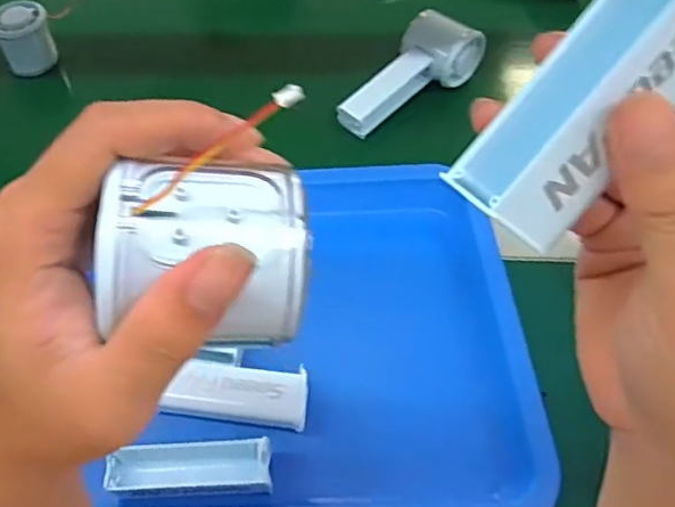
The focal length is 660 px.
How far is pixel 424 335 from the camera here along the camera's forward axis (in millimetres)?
503

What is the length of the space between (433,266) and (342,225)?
7.5 cm

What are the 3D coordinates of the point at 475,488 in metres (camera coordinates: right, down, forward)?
(0.079, 0.138, 0.431)

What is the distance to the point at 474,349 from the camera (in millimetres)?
490

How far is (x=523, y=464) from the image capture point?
0.432m

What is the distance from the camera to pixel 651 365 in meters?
0.199

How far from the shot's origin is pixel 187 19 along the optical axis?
3.118ft

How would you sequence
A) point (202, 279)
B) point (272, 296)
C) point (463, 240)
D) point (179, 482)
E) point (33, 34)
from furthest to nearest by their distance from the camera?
point (33, 34) > point (463, 240) > point (179, 482) > point (272, 296) > point (202, 279)

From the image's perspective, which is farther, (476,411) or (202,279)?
(476,411)

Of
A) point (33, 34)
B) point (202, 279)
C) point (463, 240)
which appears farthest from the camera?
point (33, 34)

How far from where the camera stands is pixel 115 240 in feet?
0.555

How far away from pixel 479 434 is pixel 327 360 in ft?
0.363

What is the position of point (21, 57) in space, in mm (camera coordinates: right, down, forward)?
(-321, -198, 616)

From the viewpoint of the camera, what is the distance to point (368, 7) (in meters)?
0.779

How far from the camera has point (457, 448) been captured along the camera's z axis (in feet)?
1.477

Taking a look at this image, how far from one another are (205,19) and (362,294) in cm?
62.9

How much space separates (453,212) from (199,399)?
23.3 centimetres

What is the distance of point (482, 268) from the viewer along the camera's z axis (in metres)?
0.501

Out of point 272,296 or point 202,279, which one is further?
point 272,296

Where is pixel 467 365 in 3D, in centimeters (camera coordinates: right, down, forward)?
(8.7, 7.5, 48.6)

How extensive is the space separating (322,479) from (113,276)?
0.304 meters

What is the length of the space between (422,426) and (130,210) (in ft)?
1.097
